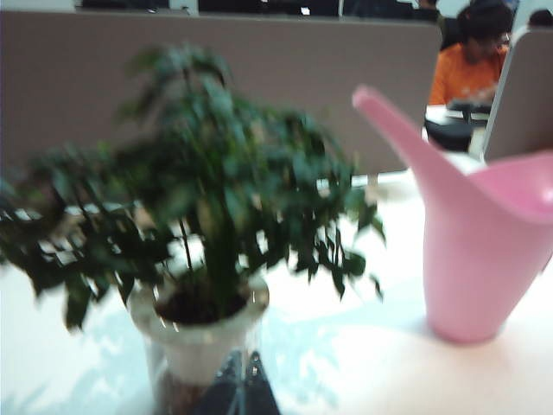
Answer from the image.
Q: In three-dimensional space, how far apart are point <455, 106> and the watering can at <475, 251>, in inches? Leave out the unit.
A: 54.5
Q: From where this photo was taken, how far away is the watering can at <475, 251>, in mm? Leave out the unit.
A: 413
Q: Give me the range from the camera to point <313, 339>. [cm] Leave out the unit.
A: 47.0
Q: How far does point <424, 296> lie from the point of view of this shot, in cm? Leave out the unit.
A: 49.9
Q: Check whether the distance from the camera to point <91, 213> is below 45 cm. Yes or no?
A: yes
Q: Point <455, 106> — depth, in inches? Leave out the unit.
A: 63.6
